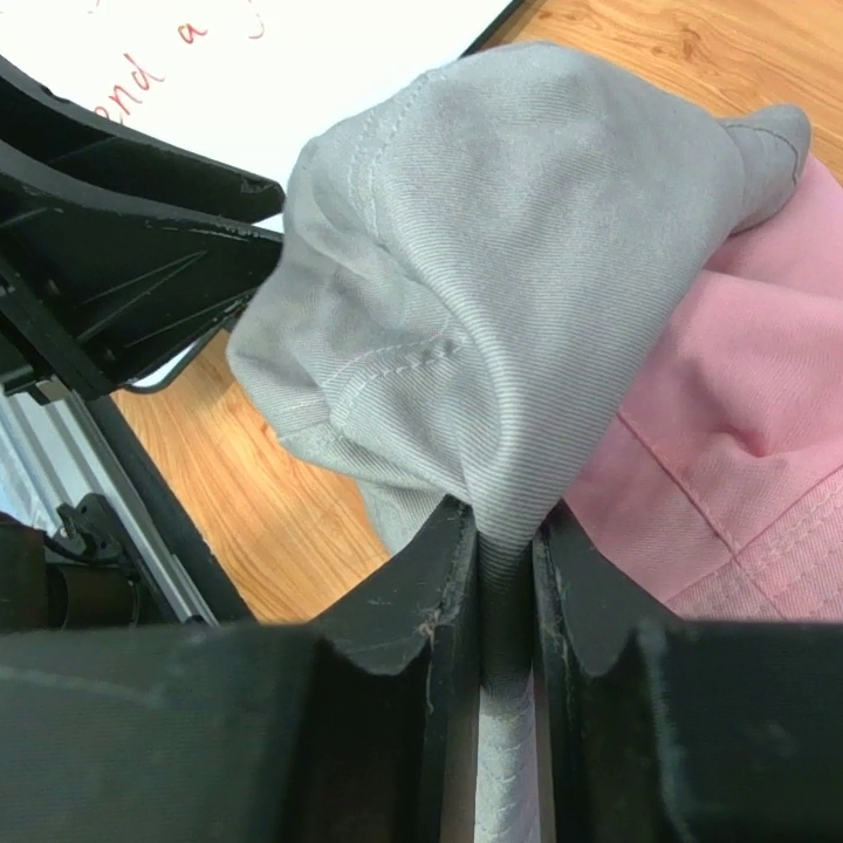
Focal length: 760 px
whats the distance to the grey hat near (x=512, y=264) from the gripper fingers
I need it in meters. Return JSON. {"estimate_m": 0.049}
